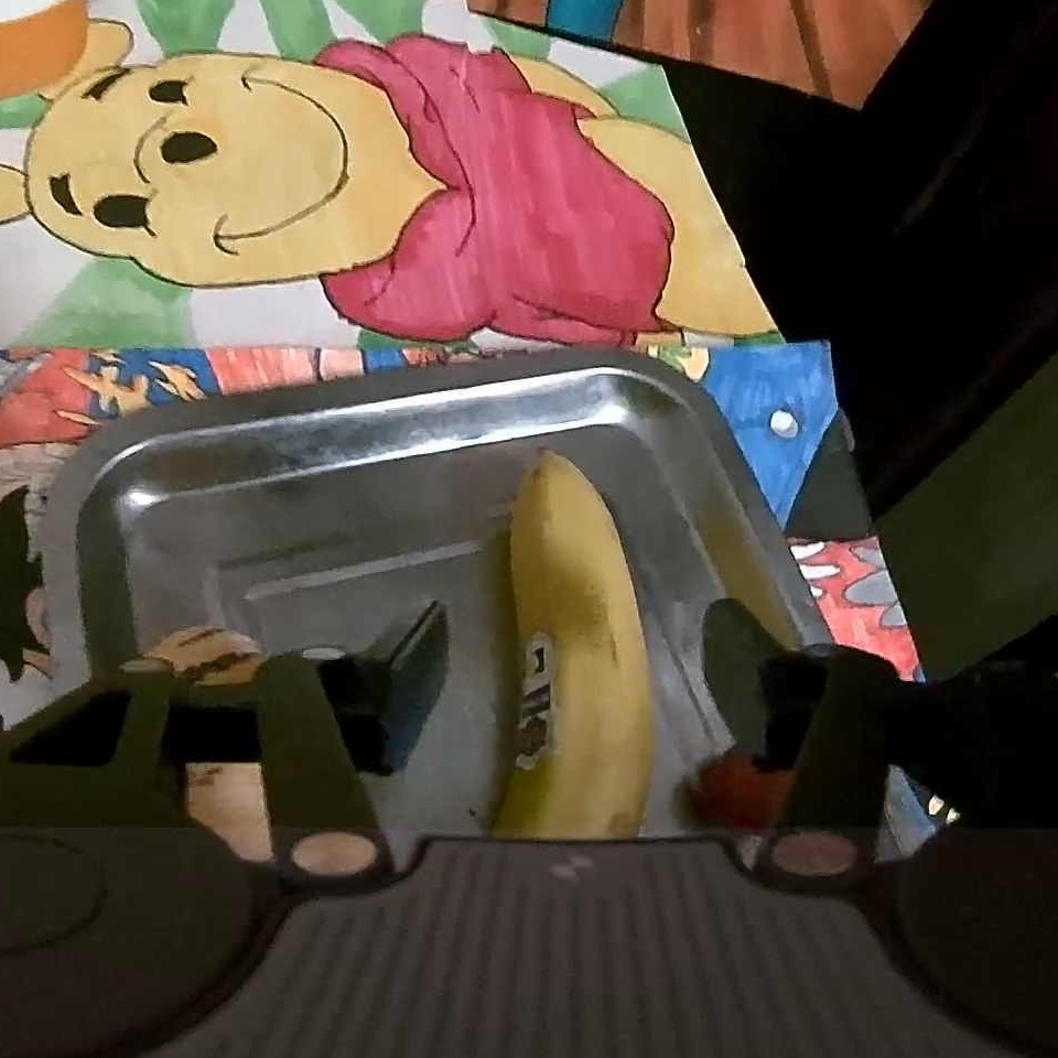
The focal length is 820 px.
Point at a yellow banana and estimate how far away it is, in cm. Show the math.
Position in the image: (581, 637)
Opposite edges: (520, 646), (646, 654)
Apparent span = sqrt((646 - 520)^2 + (654 - 646)^2) = 126 px
Real span: about 3.1 cm
Depth = focal length * real span / apparent span = 820 * 3.1 / 126 = 20.2 cm
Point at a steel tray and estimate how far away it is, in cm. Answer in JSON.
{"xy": [347, 428], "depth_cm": 22.6}
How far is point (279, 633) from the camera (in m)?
0.194
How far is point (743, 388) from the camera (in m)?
0.285
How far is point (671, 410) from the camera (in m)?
0.260
